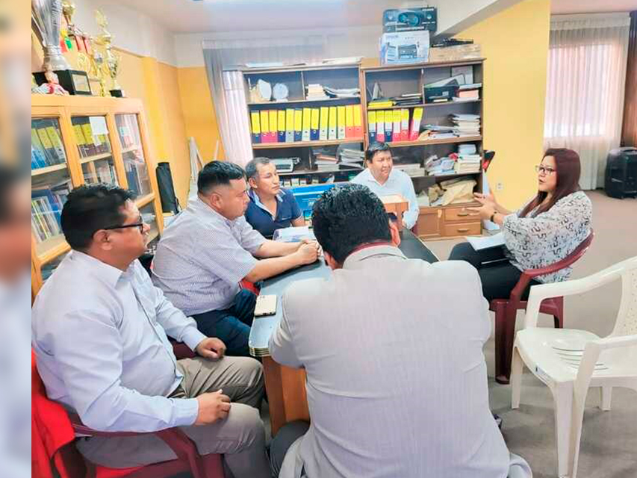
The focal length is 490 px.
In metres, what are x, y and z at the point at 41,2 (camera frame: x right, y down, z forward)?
(-1.11, -0.96, 2.08)

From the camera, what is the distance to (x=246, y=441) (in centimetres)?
149

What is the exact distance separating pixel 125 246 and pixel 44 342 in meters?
0.34

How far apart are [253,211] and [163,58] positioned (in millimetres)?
2874

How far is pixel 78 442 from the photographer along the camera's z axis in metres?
1.39

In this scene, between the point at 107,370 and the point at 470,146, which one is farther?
the point at 470,146

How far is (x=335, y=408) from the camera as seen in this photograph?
3.55ft

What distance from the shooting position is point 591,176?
6.29m

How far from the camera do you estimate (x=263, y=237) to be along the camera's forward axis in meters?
2.52

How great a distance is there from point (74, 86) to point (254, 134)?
225 cm

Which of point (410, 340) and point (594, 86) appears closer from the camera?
point (410, 340)

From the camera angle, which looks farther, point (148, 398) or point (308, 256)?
point (308, 256)

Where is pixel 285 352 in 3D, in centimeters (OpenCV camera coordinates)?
(-8, 28, 122)

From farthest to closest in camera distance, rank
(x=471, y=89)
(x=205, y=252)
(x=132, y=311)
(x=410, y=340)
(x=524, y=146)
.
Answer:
(x=524, y=146), (x=471, y=89), (x=205, y=252), (x=132, y=311), (x=410, y=340)

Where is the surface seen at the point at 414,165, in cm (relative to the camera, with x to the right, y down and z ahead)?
(91, -69, 450)

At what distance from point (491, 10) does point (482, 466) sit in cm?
288

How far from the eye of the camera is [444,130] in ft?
14.3

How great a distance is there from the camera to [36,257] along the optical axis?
1700 mm

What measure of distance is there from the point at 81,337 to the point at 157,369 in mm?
334

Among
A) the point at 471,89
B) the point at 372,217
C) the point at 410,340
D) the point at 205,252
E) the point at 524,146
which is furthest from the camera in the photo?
the point at 524,146

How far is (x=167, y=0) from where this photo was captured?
3911 mm

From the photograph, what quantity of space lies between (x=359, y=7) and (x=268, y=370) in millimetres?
3859

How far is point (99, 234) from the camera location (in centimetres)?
141
